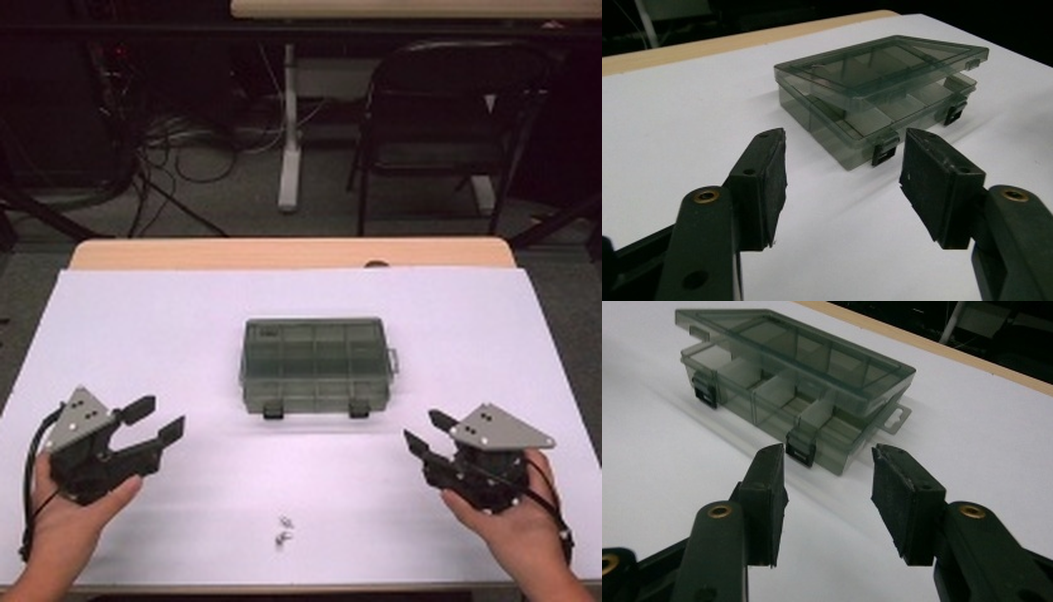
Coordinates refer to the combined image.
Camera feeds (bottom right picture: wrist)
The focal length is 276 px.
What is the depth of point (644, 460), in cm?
23.0
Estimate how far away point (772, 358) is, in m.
0.229
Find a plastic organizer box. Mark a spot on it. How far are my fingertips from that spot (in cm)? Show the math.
Where the fingertips would meet: pixel (828, 465), depth: about 11.2 cm
Plastic organizer box: pixel (828, 451), depth: about 22.1 cm
Ahead = object depth - fingertip depth = 22.1 - 11.2 = 10.9 cm
Right of the fingertips: about 0.8 cm
Down from the fingertips: about -0.5 cm
Distance = sqrt(ahead^2 + right^2 + down^2) = sqrt(10.9^2 + 0.8^2 + (-0.5)^2) = 10.9 cm
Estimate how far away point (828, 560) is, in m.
0.188
